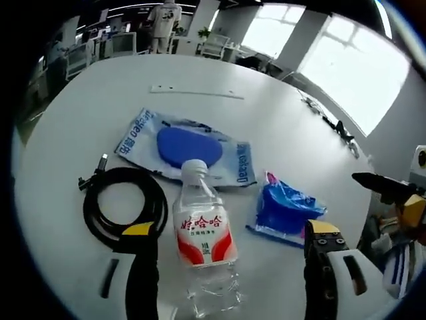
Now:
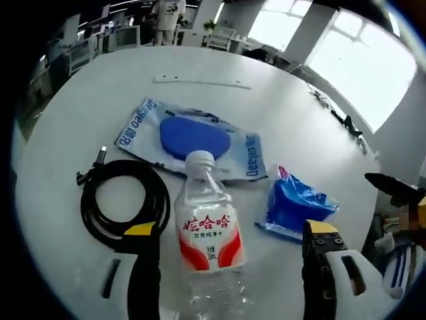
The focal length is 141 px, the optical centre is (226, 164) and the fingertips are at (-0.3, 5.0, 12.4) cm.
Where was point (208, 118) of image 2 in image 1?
[202, 128]
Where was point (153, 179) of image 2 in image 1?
[152, 186]
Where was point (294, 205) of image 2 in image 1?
[283, 208]
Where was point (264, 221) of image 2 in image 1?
[254, 223]
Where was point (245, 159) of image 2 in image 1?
[236, 166]
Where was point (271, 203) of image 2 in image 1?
[260, 206]
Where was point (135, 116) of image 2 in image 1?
[134, 126]
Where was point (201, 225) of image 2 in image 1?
[196, 225]
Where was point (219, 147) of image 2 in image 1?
[212, 156]
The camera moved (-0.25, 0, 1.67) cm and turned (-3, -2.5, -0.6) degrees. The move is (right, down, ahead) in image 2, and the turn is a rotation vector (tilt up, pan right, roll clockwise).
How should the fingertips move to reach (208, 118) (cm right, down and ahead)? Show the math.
In image 1: (202, 128)
Lens distortion: small
With the camera's turn undone = (202, 128) rotated by (3, 2.5, 0.6) degrees = (208, 120)
Shift in y = 120 - 118 = 2 px, too small to triangulate
Depth ~ 23.5 cm
Right of the camera ~ -3.2 cm
Down from the camera ~ -8.0 cm
Offset = (right, down, depth) - fingertips = (-3.2, -8.0, 23.5) - (-0.3, 5.0, 12.4) = (-2.9, -13.0, 11.1) cm
Between the fingers? no
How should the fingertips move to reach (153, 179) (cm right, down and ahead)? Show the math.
In image 1: (152, 186)
Lens distortion: too large to triangulate
Depth ~ 14.7 cm
Right of the camera ~ -8.5 cm
Down from the camera ~ 1.8 cm
Offset = (right, down, depth) - fingertips = (-8.5, 1.8, 14.7) - (-0.3, 5.0, 12.4) = (-8.2, -3.2, 2.3) cm
Between the fingers? no
